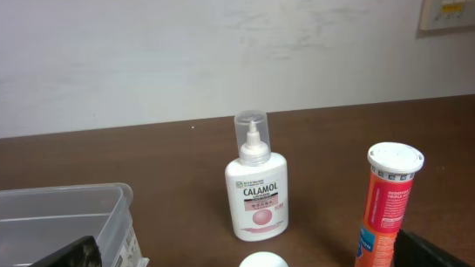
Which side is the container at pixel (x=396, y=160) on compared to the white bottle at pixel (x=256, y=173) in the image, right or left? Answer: Right
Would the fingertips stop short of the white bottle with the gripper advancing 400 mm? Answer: No
